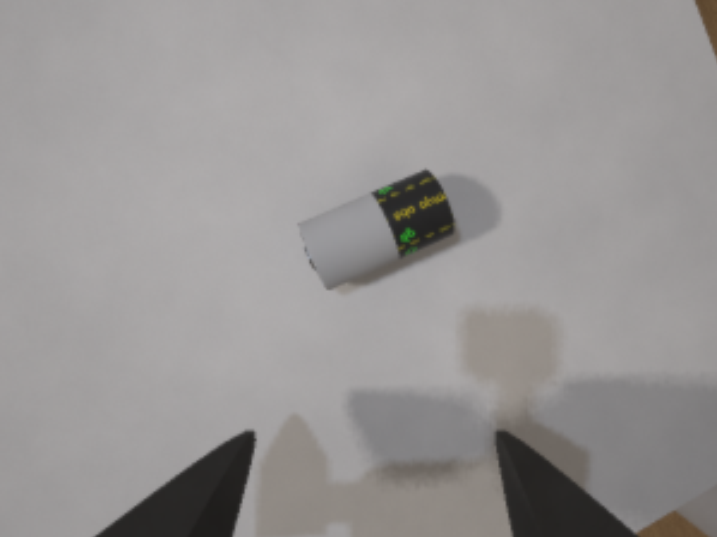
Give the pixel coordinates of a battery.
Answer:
(377, 228)

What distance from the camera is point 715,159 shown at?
183 mm

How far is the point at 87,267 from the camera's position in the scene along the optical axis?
0.169m

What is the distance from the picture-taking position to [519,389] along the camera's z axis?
0.183 metres

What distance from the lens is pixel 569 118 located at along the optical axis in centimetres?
17.7

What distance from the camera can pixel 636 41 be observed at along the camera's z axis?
17.7cm

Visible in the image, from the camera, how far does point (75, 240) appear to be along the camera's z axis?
16.8 centimetres

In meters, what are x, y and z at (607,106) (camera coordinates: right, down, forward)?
(0.103, -0.067, 0.178)

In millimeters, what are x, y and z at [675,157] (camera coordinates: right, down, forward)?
(135, -47, 181)

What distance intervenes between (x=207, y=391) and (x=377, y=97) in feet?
0.424

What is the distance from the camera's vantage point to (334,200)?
0.173 m

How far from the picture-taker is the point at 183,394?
0.174 m
